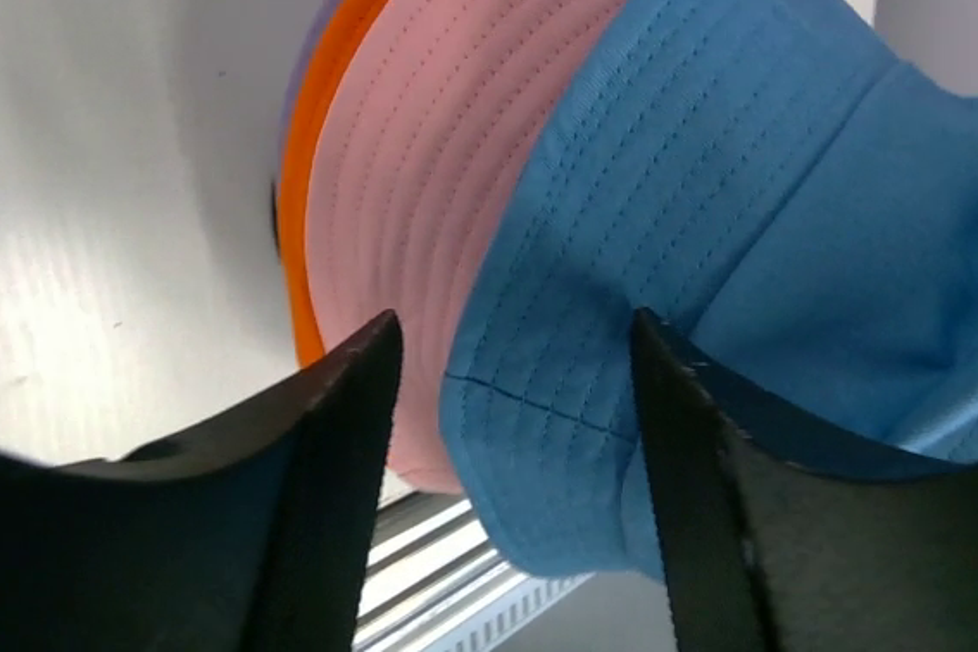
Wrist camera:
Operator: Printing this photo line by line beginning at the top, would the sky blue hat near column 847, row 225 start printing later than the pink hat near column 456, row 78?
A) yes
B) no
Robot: A) yes
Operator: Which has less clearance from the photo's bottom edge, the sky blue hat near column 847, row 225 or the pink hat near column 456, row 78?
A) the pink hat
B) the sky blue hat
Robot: B) the sky blue hat
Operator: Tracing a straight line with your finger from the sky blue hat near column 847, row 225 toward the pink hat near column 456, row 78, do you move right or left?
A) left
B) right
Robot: A) left
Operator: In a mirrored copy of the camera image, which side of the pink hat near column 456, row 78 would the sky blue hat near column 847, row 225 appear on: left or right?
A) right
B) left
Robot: B) left
